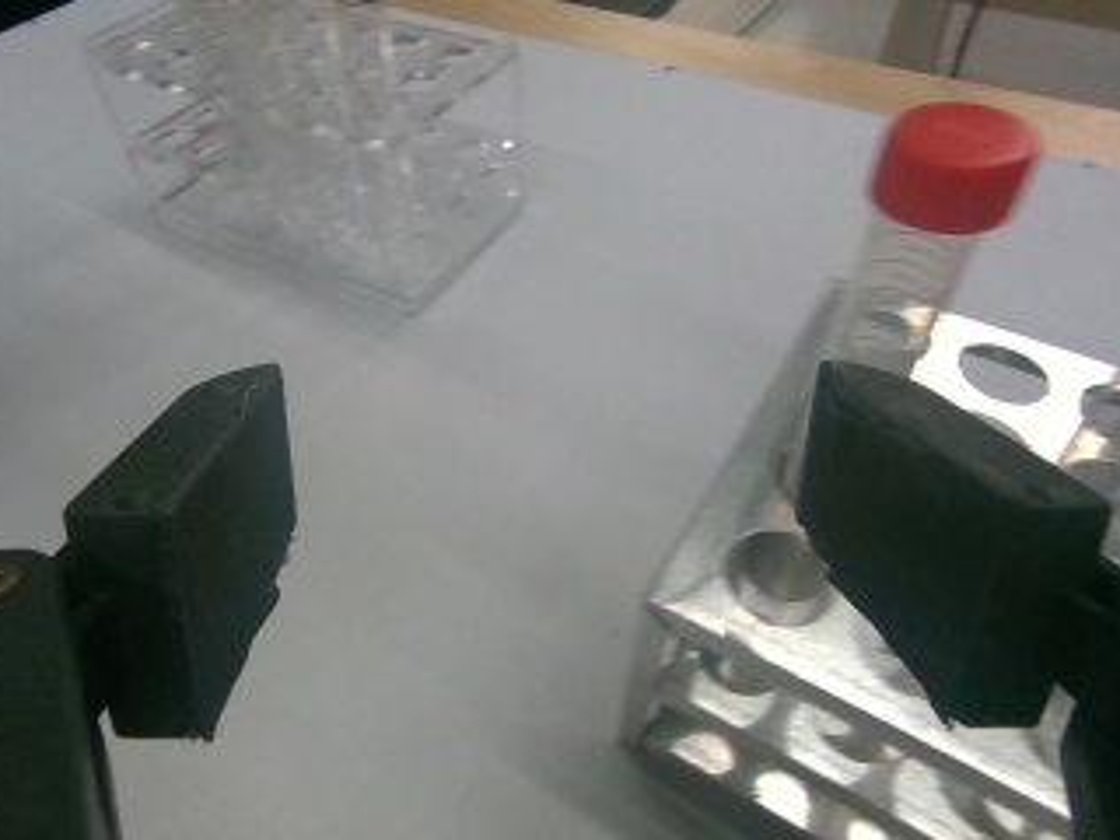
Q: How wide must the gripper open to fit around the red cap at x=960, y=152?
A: About 0.7 inches
